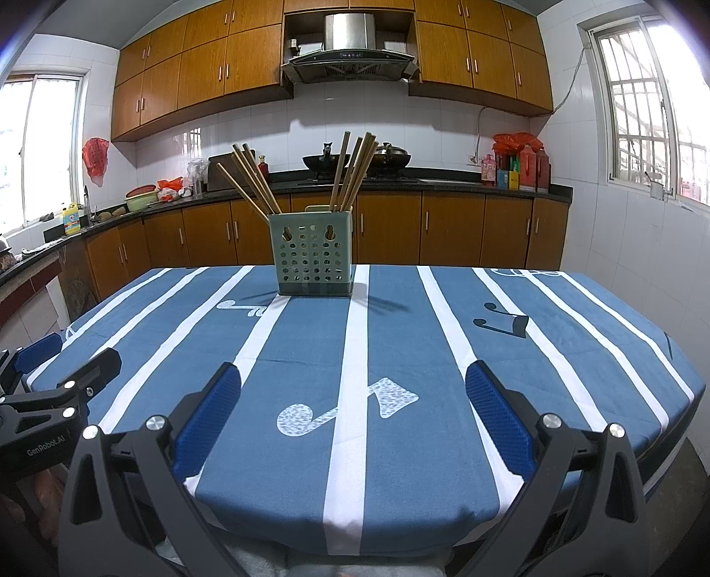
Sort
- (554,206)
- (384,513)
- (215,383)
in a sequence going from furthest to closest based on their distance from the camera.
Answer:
1. (554,206)
2. (384,513)
3. (215,383)

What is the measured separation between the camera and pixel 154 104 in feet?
4.226

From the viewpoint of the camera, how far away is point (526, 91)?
4.258ft

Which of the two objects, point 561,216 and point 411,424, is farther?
point 561,216

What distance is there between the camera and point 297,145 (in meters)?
1.842

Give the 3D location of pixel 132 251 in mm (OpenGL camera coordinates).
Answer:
(-1494, 257, -1383)

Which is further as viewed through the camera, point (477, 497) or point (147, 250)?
point (147, 250)

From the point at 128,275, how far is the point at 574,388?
6.829 feet

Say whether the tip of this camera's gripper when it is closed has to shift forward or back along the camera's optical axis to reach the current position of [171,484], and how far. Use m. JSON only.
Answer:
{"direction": "back", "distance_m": 0.089}

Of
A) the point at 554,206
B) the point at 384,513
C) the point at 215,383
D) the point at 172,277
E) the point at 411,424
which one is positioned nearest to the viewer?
the point at 215,383

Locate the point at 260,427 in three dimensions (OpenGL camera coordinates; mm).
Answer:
(-84, -124, -213)

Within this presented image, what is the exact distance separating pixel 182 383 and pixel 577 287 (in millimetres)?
762

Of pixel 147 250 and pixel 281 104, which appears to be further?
pixel 281 104

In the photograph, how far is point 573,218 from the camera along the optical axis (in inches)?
56.56

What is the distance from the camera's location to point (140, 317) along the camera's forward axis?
0.384 meters

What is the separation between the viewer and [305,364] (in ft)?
0.976

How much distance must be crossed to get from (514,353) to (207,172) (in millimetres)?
2310

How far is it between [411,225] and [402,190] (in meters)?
0.212

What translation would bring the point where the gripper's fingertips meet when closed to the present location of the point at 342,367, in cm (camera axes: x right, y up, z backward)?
(-1.4, -5.0, -16.4)

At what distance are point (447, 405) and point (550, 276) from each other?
525mm

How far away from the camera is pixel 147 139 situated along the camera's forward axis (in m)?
1.704

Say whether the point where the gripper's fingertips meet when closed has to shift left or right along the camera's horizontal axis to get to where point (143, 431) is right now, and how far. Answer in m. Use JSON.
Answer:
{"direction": "left", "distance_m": 0.063}

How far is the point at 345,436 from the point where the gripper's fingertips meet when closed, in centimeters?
11.9

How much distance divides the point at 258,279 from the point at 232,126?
193.7 cm

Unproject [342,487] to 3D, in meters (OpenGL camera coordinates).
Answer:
(-0.009, -0.146, -0.163)

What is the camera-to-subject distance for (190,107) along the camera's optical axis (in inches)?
53.90

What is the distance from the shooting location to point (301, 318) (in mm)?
393
